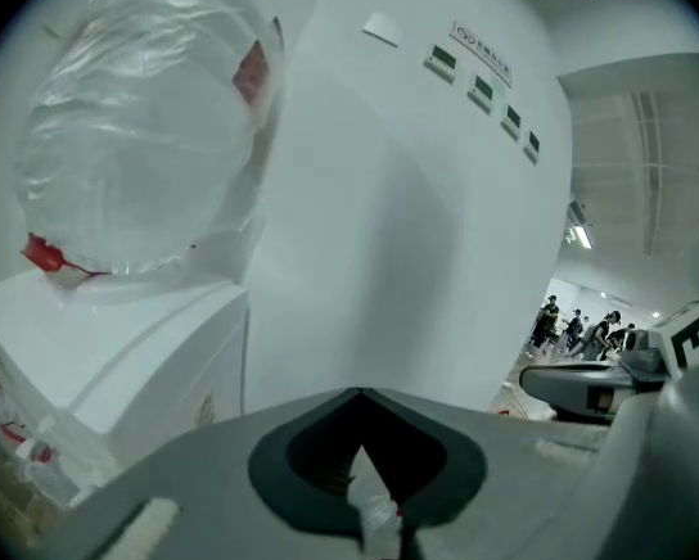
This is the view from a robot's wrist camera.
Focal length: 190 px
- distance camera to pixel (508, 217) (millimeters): 418
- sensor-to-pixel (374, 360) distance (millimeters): 416
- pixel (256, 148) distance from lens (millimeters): 263
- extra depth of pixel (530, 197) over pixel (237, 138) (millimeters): 263
